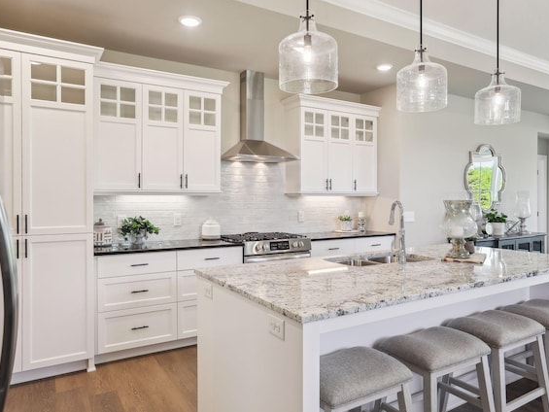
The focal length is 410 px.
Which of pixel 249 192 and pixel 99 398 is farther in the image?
pixel 249 192

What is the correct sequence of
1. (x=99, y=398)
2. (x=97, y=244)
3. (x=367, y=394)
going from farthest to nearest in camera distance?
(x=97, y=244), (x=99, y=398), (x=367, y=394)

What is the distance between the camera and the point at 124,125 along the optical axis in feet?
11.8

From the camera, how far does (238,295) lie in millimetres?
1827

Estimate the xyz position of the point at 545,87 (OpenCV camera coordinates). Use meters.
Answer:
(3.32, -1.45, 4.88)

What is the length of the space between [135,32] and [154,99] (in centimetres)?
58

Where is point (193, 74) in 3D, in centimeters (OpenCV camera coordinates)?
(-83, -136, 423)

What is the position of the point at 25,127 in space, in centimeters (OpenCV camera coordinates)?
(-173, -55, 291)

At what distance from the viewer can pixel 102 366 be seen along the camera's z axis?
325 cm

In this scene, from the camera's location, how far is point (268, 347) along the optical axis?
1.59 m

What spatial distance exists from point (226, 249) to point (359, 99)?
114 inches

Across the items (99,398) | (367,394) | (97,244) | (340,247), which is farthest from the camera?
(340,247)

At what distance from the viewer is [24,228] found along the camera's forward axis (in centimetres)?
289

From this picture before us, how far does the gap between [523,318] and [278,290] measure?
1.54m

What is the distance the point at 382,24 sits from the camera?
3499mm

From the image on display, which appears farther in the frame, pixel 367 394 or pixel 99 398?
pixel 99 398

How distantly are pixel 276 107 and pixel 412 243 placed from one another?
7.71 feet

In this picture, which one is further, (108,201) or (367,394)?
(108,201)

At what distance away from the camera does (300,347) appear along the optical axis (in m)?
1.41

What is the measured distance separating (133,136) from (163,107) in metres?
0.39

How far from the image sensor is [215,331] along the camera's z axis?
2.03m

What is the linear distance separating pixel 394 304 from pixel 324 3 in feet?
8.16

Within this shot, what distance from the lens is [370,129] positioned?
16.7 feet
